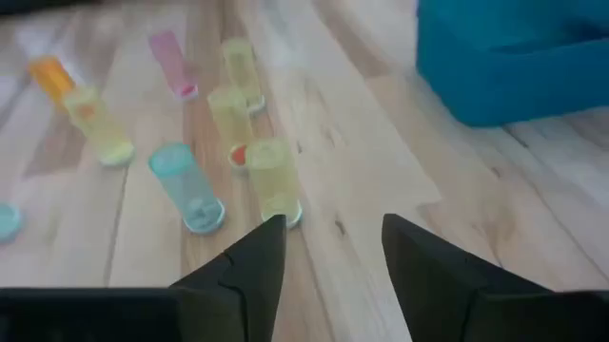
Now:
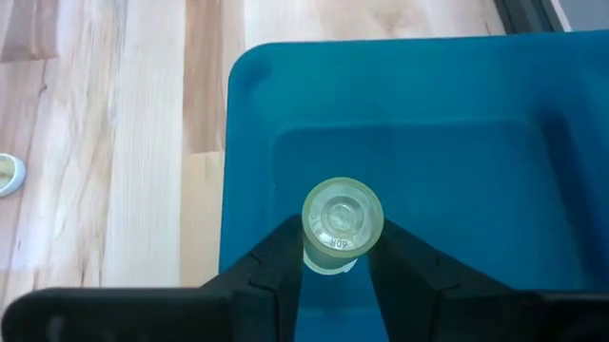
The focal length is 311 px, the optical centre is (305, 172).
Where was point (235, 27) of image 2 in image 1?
[362, 29]
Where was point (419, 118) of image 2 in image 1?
[498, 40]
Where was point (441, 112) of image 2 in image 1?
[510, 34]
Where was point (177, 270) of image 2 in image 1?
[391, 125]
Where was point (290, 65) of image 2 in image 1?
out of view
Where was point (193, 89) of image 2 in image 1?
[352, 55]
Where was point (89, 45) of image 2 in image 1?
[275, 48]
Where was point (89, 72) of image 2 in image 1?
[282, 58]
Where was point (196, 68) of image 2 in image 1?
[349, 47]
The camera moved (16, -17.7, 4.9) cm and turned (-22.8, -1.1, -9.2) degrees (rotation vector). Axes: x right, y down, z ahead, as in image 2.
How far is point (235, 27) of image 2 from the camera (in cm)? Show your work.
Same point in image 1: (362, 29)
Lens distortion: small
Without the rotation = (362, 29) rotated by (22.8, 1.1, 9.2) degrees = (430, -150)
Shift in x = 430 − 235 = 195 px
Pixels from centre = 430 − 305 = 125 px
Depth = (focal length × move right − pixels from centre × move ahead) ÷ shift = (311 × 16 − 125 × 4.9) ÷ 195 = (4976 − 612.5) ÷ 195 = 4363.5 ÷ 195 = 22.4 cm
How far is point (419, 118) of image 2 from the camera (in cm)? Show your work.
Same point in image 1: (498, 40)
Lens distortion: small
Without the rotation = (498, 40) rotated by (22.8, 1.1, 9.2) degrees = (600, -101)
Shift in y = -101 − 118 = -219 px
Pixels from centre = -101 − 172 = -273 px
Depth = (focal length × move down − pixels from centre × move ahead) ÷ shift = (311 × (-17.7) − (-273) × 4.9) ÷ (-219) = (-5504.7 − (-1337.7)) ÷ (-219) = -4167 ÷ (-219) = 19.0 cm
